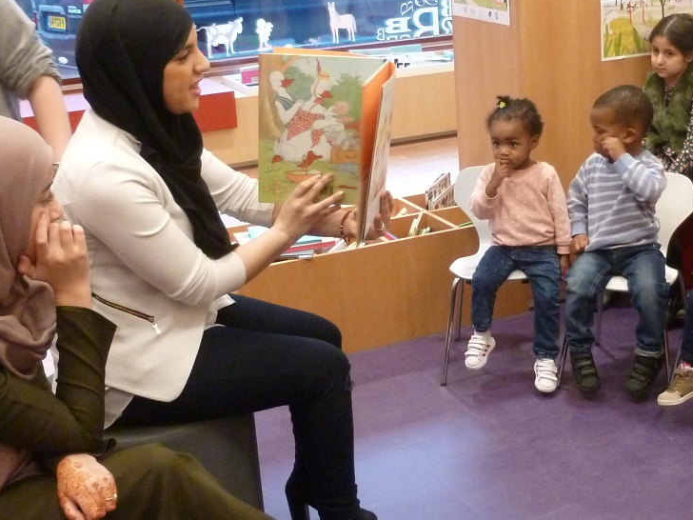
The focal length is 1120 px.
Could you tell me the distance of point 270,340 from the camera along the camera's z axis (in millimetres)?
2613

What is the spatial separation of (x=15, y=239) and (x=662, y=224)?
2603 millimetres

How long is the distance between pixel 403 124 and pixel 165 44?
5.02m

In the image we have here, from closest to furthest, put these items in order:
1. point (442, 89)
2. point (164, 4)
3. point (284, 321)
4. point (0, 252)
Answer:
point (0, 252)
point (164, 4)
point (284, 321)
point (442, 89)

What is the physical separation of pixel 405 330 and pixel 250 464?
182cm

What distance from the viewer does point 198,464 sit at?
2.15 meters

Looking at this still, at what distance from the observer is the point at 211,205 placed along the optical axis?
8.60 ft

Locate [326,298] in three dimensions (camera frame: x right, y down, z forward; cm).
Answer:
(-7, 14, 424)

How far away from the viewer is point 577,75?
4.35 m

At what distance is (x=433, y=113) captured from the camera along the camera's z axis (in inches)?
291

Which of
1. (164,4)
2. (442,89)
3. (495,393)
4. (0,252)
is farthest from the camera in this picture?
(442,89)

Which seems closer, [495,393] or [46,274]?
[46,274]

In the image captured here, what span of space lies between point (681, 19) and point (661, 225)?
87cm

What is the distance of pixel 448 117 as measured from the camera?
293 inches

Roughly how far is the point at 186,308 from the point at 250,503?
50cm

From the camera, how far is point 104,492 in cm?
202

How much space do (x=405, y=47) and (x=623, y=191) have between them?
14.3ft

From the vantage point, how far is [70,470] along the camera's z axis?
2.05m

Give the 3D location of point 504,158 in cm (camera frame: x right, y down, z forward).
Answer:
(55, -35, 387)

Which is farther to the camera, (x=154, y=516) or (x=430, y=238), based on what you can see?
(x=430, y=238)

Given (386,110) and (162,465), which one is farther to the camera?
(386,110)

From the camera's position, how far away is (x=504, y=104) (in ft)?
13.0

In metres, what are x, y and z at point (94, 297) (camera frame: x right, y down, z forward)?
(-0.53, 0.08, 2.46)
